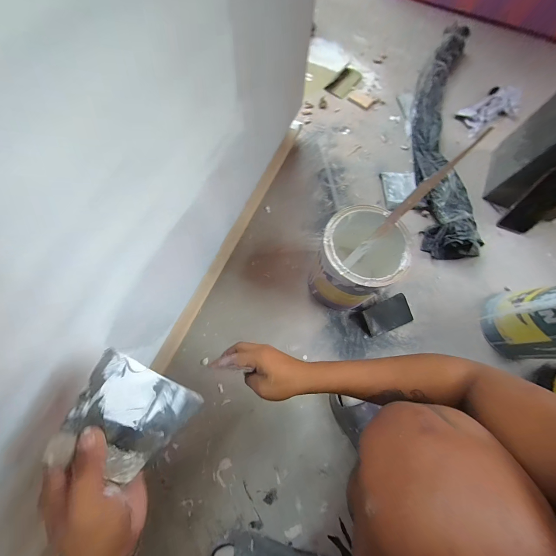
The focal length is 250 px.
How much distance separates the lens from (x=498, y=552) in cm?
13.8

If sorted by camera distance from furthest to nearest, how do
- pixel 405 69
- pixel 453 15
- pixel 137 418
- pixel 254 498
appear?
pixel 453 15, pixel 405 69, pixel 254 498, pixel 137 418

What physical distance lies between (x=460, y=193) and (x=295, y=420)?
2.480 feet

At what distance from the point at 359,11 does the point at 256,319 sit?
1466 millimetres

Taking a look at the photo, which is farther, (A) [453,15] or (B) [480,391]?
(A) [453,15]

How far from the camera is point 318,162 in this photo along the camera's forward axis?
0.787m

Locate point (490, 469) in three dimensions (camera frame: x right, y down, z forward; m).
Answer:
(0.149, 0.134, 0.177)

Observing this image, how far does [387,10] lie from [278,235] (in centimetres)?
123.6

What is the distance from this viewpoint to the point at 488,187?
2.634 feet

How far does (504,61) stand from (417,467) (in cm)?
131.5

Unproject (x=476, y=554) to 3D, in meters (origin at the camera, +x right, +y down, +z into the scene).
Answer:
(0.109, 0.153, 0.140)

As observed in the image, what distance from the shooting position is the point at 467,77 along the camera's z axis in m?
1.005

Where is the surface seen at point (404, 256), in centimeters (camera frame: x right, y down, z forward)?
(22.8, -3.8, 45.6)

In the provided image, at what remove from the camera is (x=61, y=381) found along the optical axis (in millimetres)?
290

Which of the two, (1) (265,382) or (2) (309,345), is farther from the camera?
(2) (309,345)

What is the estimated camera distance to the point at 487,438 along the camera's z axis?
0.207 metres

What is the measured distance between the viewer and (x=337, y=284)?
1.581 feet

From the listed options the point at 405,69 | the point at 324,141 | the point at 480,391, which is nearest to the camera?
the point at 480,391

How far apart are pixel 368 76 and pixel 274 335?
3.252ft

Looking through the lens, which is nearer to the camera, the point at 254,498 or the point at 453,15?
the point at 254,498

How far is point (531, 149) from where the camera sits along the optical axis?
66.7cm

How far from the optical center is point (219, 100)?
0.356 metres

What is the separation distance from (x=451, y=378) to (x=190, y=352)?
0.508 metres
